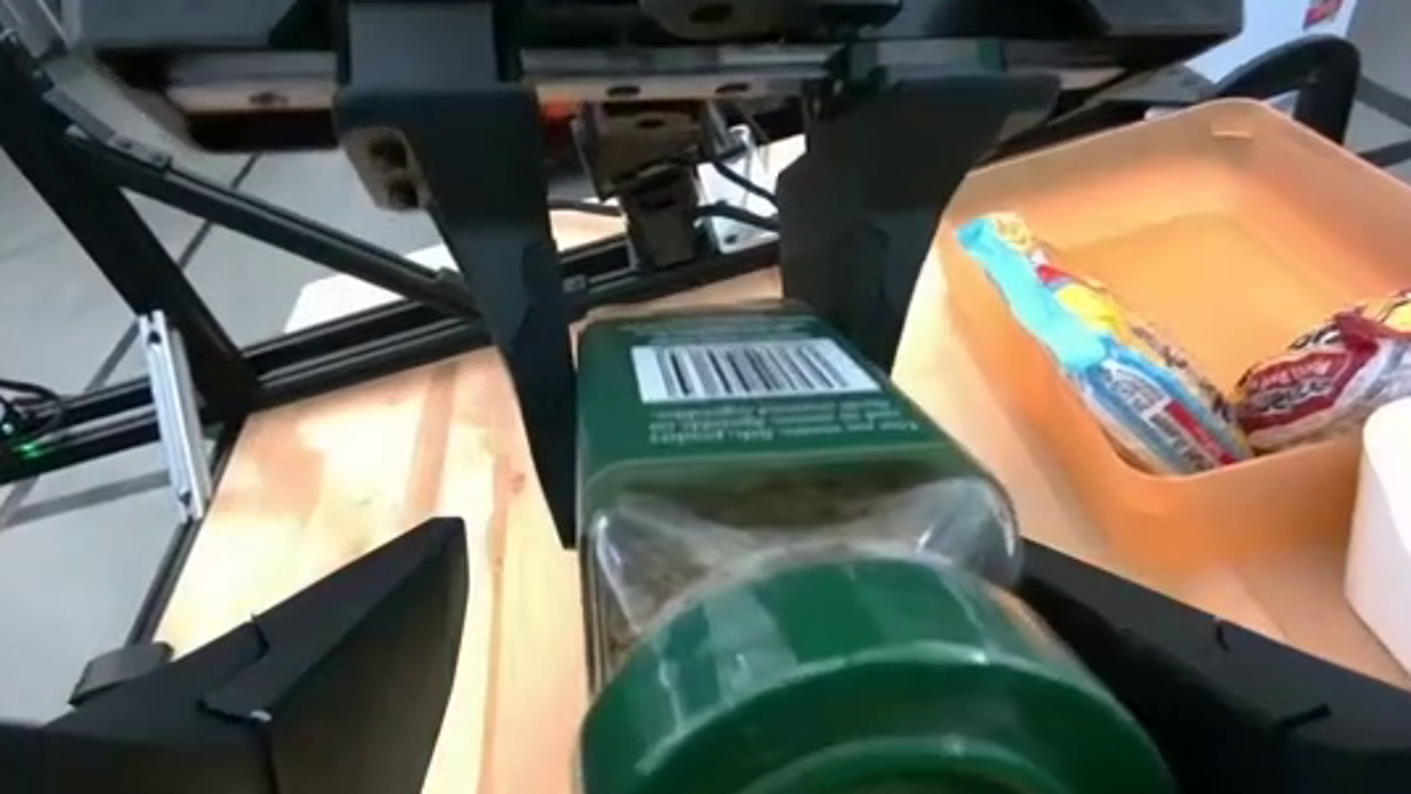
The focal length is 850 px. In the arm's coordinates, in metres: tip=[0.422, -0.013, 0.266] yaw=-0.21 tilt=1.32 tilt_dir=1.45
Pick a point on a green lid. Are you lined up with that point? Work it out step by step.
Green lid: pixel (853, 724)
Spot straight below the gripper: (695, 547)
Gap right in the image ≈ 0.015 m
Gap up in the image ≈ -0.047 m
Image right, in the arm's axes = (cos(yaw), sin(yaw)) = (cos(-0.21), sin(-0.21)) = (0.978, -0.208)
Image up, in the arm's axes = (-sin(yaw), cos(yaw)) = (0.208, 0.978)
Move = gap right * image right + gap up * image up = 0.015 * (0.978, -0.208) + (-0.047) * (0.208, 0.978) = (0.005, -0.049) m
Target = tip + move = (0.422, -0.013) + (0.005, -0.049) = (0.427, -0.062) m
Length of the move = sqrt(0.005^2 + (-0.049)^2) = 0.049 m
Lined up (within 0.02 m)? 0.049 >= 0.02, so no
